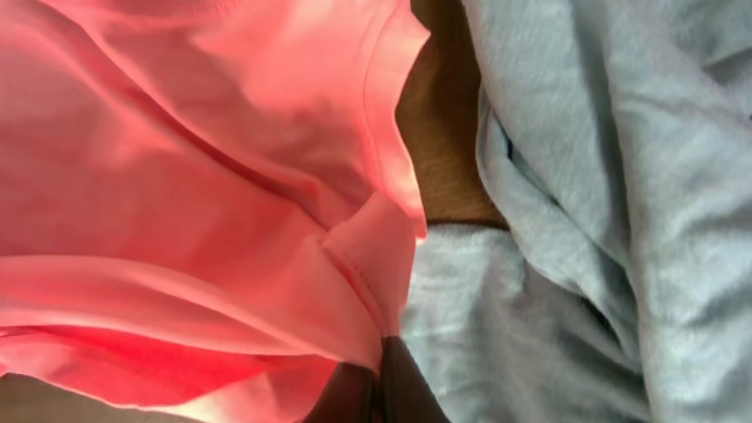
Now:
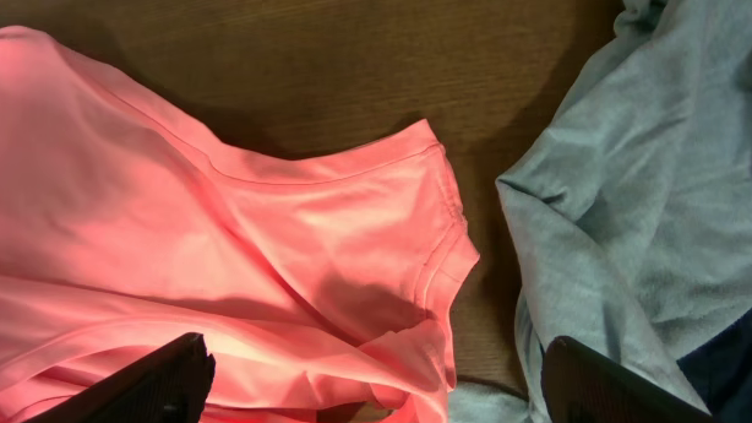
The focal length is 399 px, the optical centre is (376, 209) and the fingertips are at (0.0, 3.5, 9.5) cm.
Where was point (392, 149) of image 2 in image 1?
out of view
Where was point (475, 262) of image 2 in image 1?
[424, 43]
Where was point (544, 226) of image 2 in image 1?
out of view
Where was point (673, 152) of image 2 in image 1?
out of view
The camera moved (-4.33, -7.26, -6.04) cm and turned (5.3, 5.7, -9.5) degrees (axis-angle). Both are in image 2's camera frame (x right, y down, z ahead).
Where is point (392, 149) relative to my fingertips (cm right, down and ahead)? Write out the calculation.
Same point in image 1: out of view, so can't triangulate
Estimated depth ~ 23.4 cm
Right of the camera = (x - centre x) * depth / focal length = (392 - 376) * 23.4 / 399 = 0.9 cm
Down from the camera = (y - centre y) * depth / focal length = (149 - 209) * 23.4 / 399 = -3.5 cm
Offset = (right, down, depth) - fingertips = (0.9, -3.5, 23.4) - (0.0, 3.5, 9.5) = (0.9, -7.0, 13.9) cm
Between the fingers? no
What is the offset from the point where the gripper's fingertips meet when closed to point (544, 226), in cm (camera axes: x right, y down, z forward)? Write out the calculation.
Same point in image 1: out of view, so can't triangulate
Estimated depth ~ 18.4 cm
Right of the camera = (x - centre x) * depth / focal length = (544 - 376) * 18.4 / 399 = 7.7 cm
Down from the camera = (y - centre y) * depth / focal length = (226 - 209) * 18.4 / 399 = 0.8 cm
Offset = (right, down, depth) - fingertips = (7.7, 0.8, 18.4) - (0.0, 3.5, 9.5) = (7.7, -2.7, 8.9) cm
Between the fingers? no
